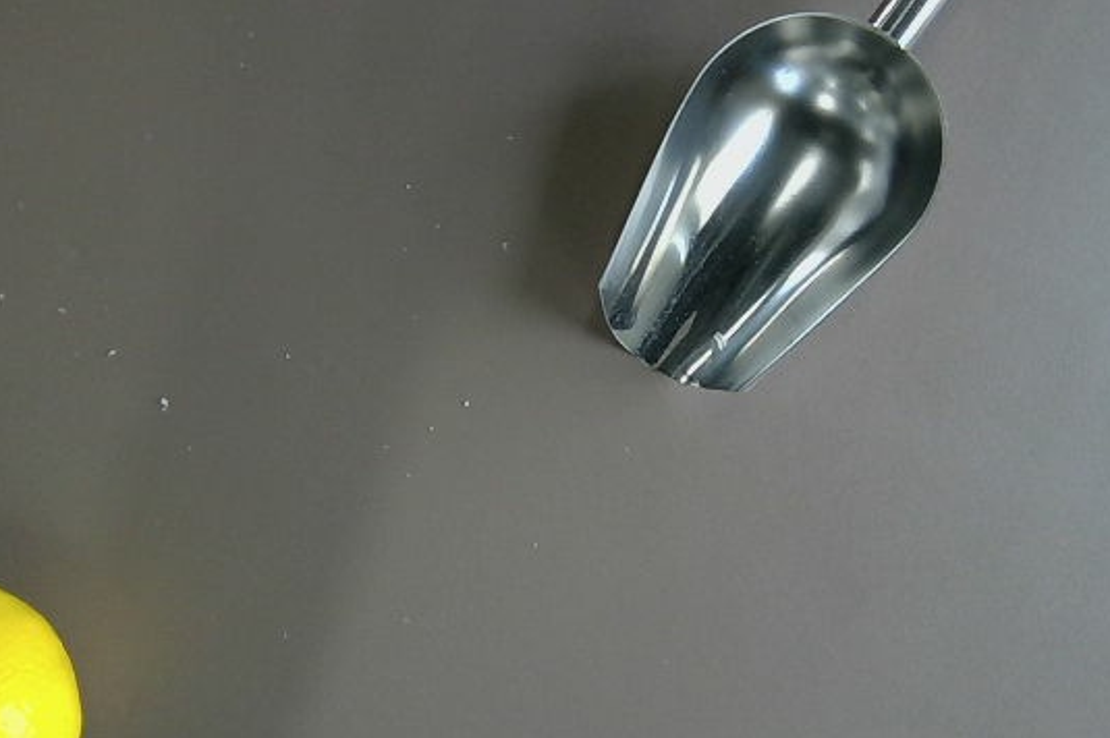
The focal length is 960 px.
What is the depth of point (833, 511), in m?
0.383
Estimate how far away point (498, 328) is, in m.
0.373
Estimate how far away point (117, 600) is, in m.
0.360
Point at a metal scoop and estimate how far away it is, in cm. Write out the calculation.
Location: (795, 166)
Edge pixels: (738, 37), (940, 138)
Size in the image = √((940 - 738)² + (138 - 37)²) = 226 px
Physical size ≈ 8.1 cm
Distance from the camera = focal length · physical size / size in the image = 960 · 8.1 / 226 = 34.4 cm
